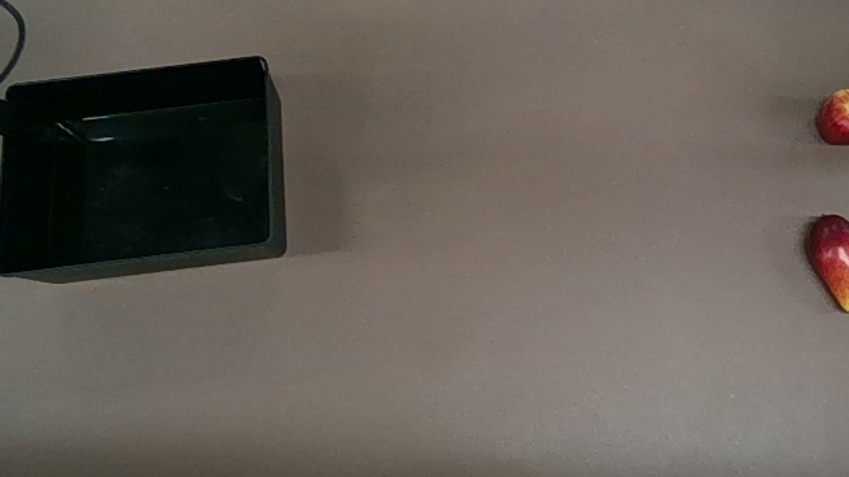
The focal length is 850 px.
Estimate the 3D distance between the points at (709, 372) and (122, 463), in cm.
70.6
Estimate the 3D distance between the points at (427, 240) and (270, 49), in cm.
35.1
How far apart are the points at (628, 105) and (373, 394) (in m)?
0.498
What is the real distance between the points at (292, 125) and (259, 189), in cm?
9.8
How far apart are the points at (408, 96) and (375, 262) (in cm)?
23.1
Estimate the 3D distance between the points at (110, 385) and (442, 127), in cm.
51.7
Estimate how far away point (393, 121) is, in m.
1.136
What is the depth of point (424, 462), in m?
0.994
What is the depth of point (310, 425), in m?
1.007
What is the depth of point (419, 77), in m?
1.154
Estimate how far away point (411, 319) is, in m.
1.046
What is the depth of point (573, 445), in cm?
100.2
